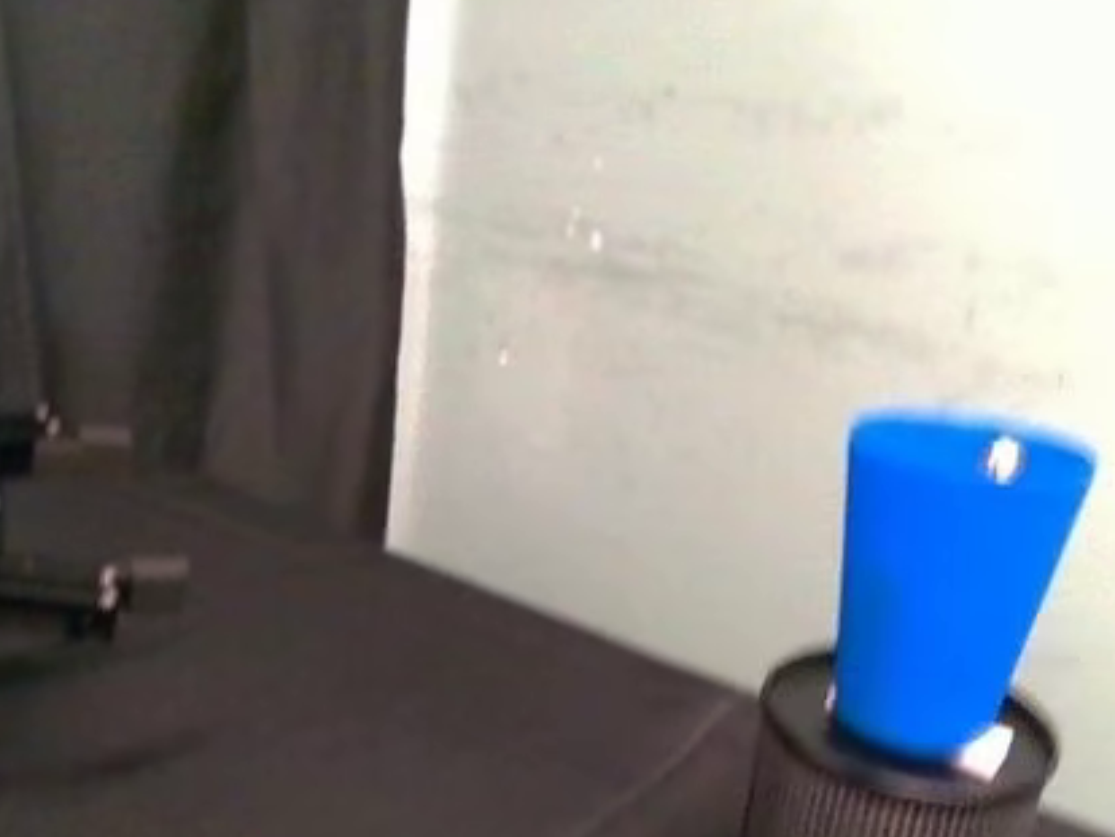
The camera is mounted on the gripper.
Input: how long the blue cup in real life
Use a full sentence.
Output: The overall length of the blue cup works out to 0.096 m.
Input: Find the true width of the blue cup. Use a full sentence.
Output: The blue cup is roughly 0.049 m across.
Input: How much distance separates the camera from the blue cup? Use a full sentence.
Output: The range from the camera to the blue cup is 0.251 m.
